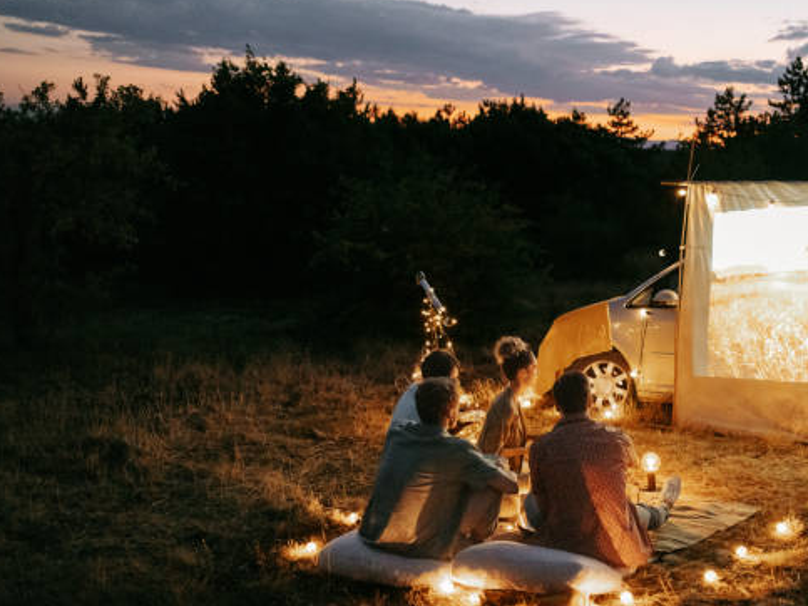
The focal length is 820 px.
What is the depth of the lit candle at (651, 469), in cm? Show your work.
Edge pixels: (651, 451), (651, 491)
True size ≈ 31.2 cm
Size in the image = 491 − 451 = 40 px
Depth = focal length × true size / size in the image = 820 × 31.2 / 40 = 639.6 cm
